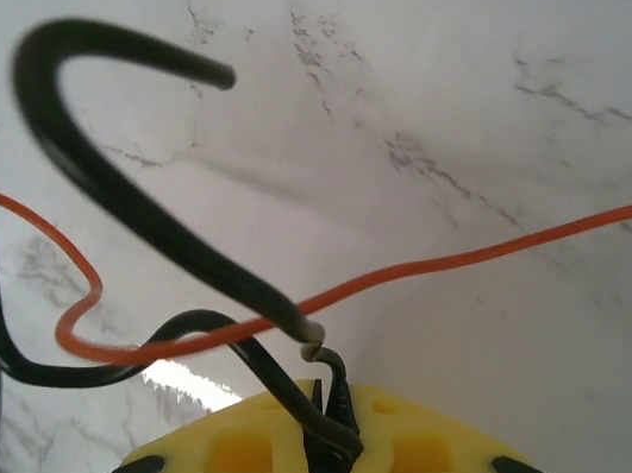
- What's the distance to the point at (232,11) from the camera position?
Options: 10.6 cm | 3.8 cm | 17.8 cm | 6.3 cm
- 10.6 cm
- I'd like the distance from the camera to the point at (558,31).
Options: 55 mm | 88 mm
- 88 mm
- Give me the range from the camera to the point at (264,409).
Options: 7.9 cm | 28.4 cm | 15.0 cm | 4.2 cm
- 7.9 cm
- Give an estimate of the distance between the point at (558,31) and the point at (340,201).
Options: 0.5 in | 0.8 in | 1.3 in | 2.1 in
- 2.1 in
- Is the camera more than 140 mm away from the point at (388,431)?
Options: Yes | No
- No
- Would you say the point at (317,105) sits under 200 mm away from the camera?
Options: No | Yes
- Yes
